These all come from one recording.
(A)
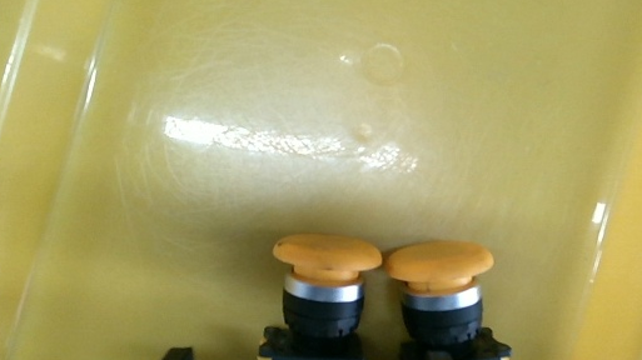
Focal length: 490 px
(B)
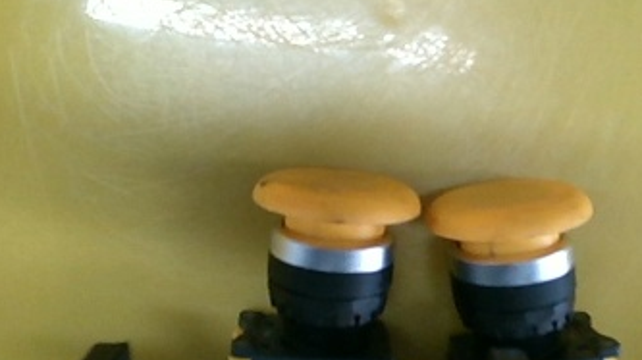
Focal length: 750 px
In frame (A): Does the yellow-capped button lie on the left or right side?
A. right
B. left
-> A
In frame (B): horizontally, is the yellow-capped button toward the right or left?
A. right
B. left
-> A
